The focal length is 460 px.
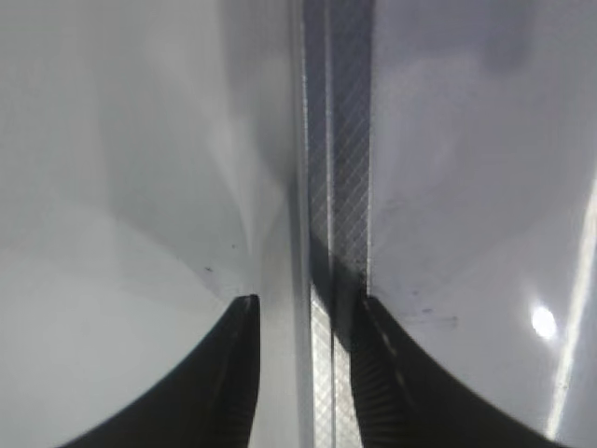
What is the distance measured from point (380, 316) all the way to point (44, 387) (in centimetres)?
9.6

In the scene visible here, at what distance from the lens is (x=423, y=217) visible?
4.84 inches

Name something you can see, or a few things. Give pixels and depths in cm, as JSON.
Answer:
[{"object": "grey frame strip", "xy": [337, 188], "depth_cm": 11.7}]

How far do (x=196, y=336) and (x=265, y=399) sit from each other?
0.100 ft

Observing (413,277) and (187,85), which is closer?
(187,85)

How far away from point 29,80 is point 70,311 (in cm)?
5.8

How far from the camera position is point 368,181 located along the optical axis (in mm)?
118

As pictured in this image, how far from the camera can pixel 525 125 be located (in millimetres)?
117

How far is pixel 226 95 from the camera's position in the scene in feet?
0.356

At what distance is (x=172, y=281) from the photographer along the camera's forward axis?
0.123m

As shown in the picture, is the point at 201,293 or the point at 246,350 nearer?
the point at 246,350

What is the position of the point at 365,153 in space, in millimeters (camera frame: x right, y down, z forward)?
(17, -14, 115)

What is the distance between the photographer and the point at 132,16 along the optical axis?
10.1 centimetres

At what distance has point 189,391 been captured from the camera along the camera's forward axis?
75mm

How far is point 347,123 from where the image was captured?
0.368 feet

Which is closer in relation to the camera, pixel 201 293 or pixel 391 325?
pixel 391 325

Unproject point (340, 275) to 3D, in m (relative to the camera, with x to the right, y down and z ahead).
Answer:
(0.011, 0.018, 0.125)
